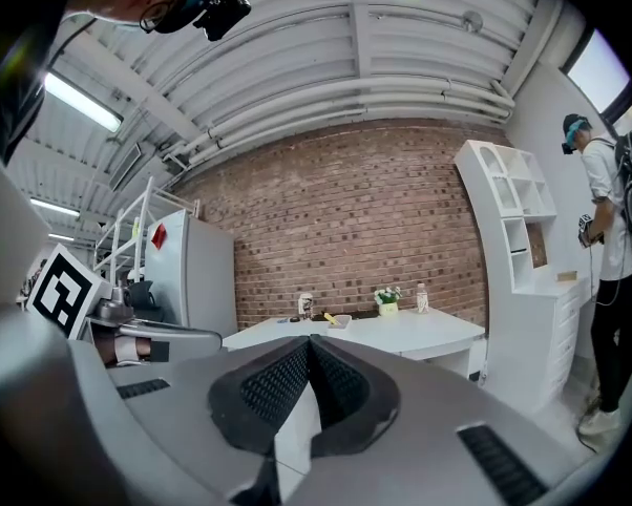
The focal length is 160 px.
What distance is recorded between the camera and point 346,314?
1022mm

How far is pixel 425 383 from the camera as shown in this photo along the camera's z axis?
4.6 cm

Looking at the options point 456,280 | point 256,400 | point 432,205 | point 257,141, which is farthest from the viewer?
point 257,141

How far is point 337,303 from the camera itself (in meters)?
1.123

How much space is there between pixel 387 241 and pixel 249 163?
62.16 inches

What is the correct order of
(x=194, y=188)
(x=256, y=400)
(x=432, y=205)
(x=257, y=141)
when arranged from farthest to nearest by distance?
(x=194, y=188)
(x=257, y=141)
(x=432, y=205)
(x=256, y=400)

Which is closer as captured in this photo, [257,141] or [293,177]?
[293,177]

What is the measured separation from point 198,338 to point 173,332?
25 mm

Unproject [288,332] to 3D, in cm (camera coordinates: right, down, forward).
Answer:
(-15.1, 43.6, 80.7)

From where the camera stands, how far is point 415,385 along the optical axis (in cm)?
4.6

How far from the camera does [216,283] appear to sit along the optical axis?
1.043 metres

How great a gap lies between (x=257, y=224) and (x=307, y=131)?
109.4 centimetres

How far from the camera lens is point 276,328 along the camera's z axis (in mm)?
905

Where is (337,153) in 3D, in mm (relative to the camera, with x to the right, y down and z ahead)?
(199, -901, 1309)

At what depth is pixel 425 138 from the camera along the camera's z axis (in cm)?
116.4

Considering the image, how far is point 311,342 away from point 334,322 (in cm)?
65.8

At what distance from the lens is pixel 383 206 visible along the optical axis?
1.159m

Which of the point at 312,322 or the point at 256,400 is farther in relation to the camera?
the point at 312,322

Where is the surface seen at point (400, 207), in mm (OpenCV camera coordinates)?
(654, -355, 1131)

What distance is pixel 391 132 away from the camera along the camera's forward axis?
1.240 metres

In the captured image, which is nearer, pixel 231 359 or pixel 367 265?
pixel 231 359

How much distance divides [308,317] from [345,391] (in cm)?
103.0

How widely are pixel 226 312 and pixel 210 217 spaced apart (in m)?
1.041
